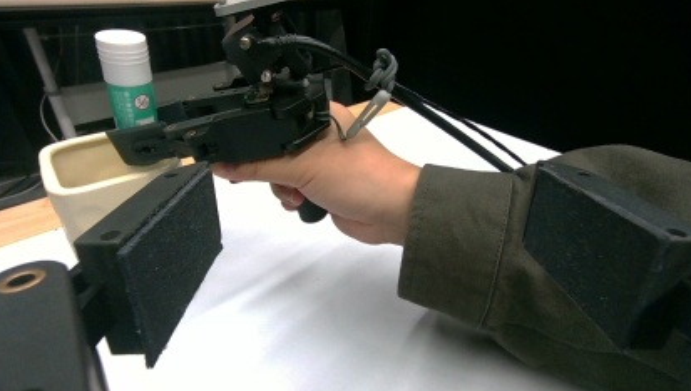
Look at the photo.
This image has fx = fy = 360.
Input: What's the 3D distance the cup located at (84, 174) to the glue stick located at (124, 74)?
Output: Somewhere around 11.5 cm.
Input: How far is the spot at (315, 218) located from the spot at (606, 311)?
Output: The distance is about 22.7 cm.
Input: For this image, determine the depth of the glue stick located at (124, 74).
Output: Maybe 21.7 cm.
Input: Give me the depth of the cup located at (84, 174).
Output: I'd estimate 28.6 cm.
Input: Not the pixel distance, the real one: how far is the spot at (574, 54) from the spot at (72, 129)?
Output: Straight line: 175.3 cm.
